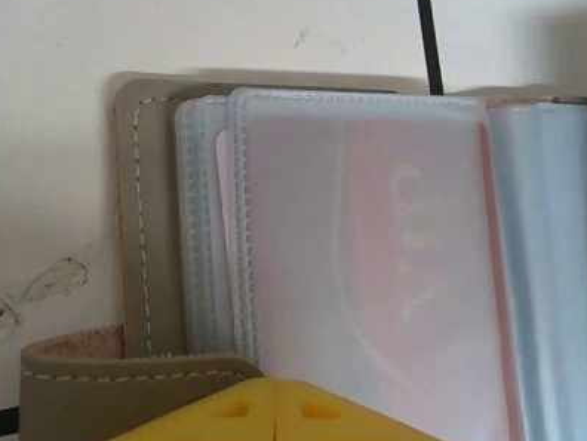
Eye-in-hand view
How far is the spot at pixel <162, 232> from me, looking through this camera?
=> 9.8cm.
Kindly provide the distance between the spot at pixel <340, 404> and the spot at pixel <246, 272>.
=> 2.7cm.
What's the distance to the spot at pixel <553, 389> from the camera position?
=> 12.8cm.
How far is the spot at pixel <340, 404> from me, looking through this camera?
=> 8.3cm.
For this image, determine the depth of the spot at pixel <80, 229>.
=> 9.7cm.
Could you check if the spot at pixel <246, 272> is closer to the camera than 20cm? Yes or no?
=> Yes.
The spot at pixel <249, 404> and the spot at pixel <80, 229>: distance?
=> 4.1cm.
